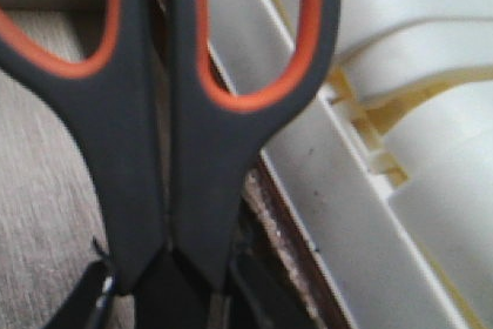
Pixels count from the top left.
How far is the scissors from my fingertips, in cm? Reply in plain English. roughly 2.1cm
